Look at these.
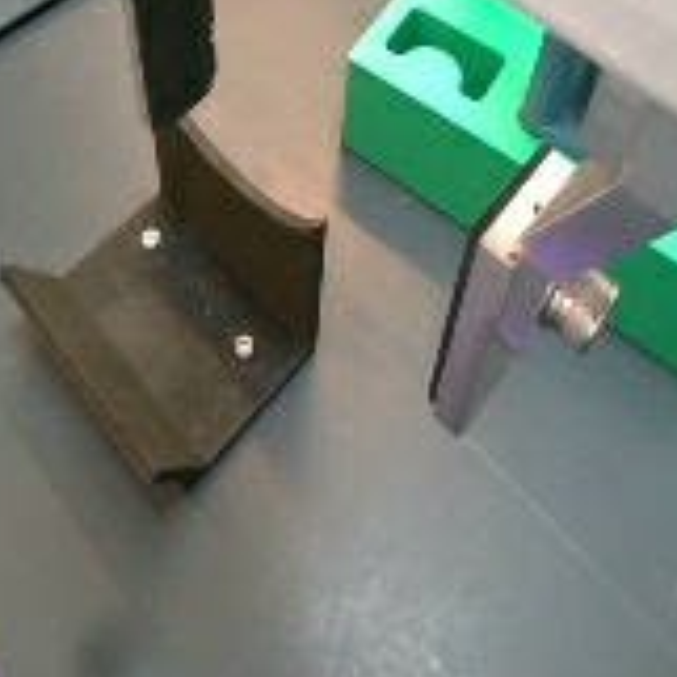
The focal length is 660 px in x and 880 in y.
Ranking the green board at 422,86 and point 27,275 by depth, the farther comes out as the green board at 422,86.
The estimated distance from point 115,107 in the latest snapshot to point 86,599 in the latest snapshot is 24 centimetres.
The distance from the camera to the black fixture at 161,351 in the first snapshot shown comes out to 33 centimetres.
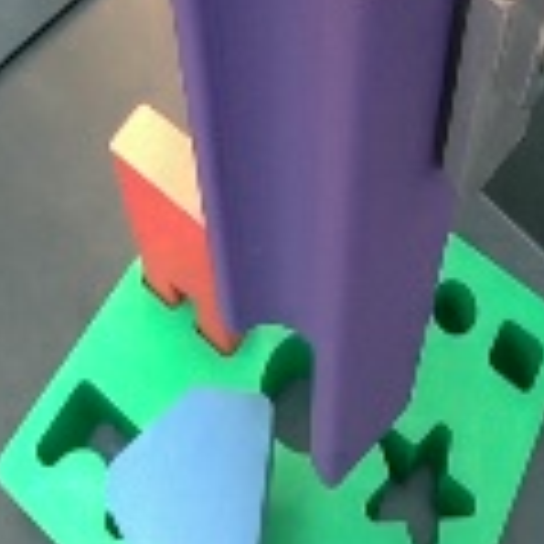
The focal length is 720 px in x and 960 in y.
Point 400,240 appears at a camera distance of 15 centimetres.
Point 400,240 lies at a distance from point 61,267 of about 37 centimetres.
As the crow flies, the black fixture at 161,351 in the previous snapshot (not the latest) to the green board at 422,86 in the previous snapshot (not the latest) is 18 centimetres.
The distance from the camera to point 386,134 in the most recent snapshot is 12 centimetres.
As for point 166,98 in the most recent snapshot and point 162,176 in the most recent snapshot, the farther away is point 166,98 in the most recent snapshot.
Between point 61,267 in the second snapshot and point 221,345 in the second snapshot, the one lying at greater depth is point 61,267 in the second snapshot.
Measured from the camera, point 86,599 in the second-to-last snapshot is 28 centimetres away.
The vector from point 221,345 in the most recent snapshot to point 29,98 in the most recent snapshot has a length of 24 centimetres.
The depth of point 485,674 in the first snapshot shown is 28 centimetres.
